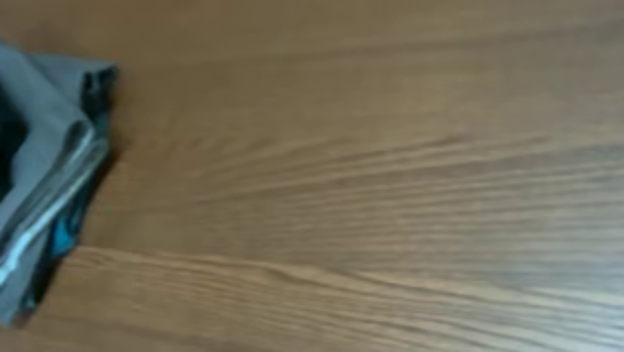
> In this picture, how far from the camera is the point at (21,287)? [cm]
65.1 cm from the camera.
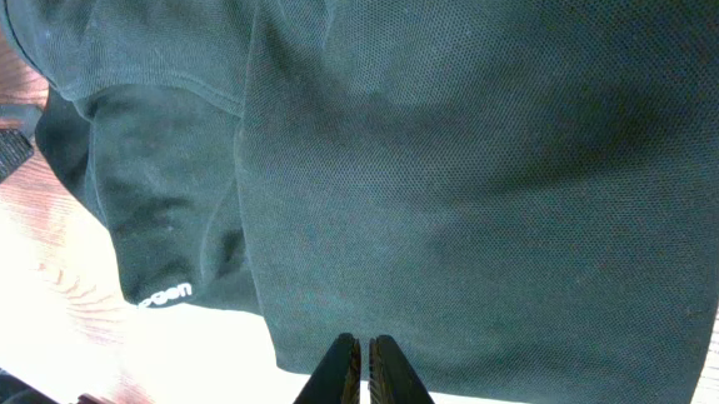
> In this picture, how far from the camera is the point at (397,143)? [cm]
14.0 cm from the camera.
